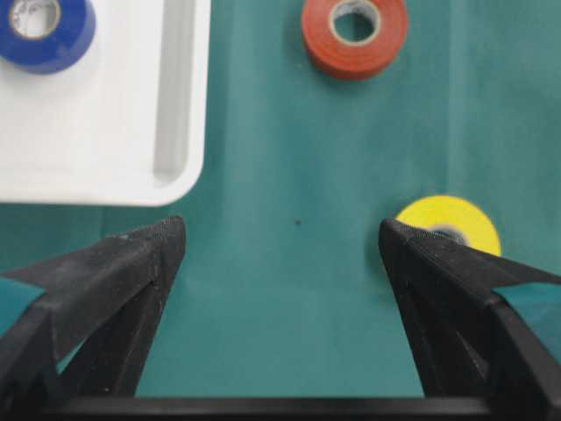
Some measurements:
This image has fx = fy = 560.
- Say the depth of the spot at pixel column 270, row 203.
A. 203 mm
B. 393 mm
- B
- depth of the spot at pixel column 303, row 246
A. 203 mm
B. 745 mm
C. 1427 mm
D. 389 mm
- D
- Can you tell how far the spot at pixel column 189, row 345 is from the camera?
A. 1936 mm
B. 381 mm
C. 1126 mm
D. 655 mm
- B
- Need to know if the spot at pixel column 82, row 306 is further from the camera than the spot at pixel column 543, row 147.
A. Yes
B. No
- B
